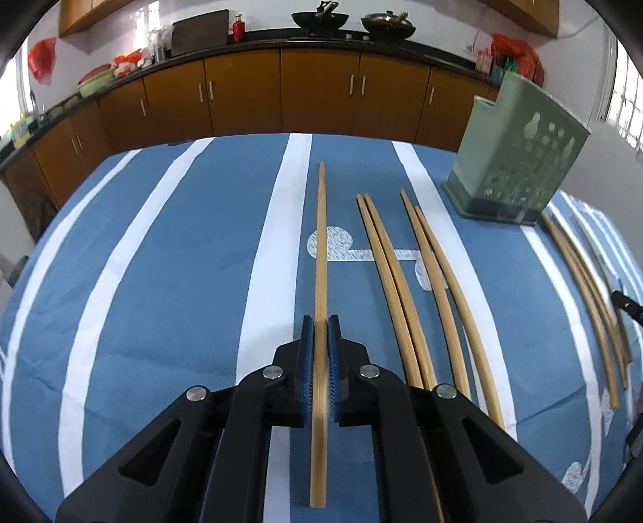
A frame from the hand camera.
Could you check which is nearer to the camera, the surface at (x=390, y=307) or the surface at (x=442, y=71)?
the surface at (x=390, y=307)
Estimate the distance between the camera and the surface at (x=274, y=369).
7.7 cm
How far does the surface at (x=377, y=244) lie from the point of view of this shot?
16.6 cm
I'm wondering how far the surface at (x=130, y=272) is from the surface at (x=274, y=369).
14.2 cm
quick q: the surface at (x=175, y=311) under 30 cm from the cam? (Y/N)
Y
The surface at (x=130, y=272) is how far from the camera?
14.2 cm
